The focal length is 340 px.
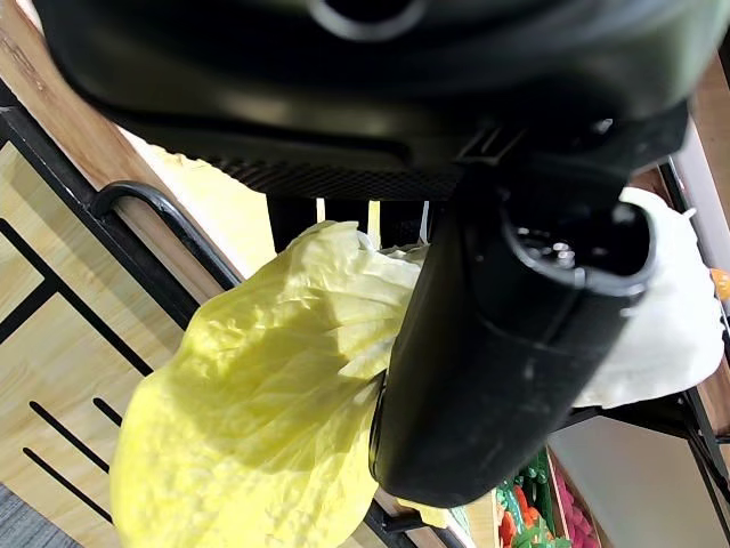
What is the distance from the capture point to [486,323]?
0.171ft

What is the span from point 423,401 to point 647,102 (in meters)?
0.057

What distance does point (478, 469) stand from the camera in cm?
7.2

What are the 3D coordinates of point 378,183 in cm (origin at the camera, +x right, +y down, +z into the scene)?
(-0.1, -2.3, 7.8)

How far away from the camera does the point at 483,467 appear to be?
72 mm

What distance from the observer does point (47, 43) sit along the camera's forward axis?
1.75 inches

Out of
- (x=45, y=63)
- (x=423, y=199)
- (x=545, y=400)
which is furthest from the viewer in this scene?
(x=45, y=63)

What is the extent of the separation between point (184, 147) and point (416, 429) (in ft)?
0.219

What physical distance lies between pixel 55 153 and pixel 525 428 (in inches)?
15.60

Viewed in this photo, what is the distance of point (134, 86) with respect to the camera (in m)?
0.046

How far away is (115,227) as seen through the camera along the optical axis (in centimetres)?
30.0

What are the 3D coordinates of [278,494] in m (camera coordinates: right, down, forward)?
(-0.031, 0.060, 0.101)

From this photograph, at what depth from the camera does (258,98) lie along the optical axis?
0.046 m

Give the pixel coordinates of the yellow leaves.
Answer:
[252, 434]

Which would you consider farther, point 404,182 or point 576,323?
point 404,182

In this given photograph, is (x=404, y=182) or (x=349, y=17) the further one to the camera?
(x=404, y=182)

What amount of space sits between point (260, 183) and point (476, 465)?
0.078m

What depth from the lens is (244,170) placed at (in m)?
0.075
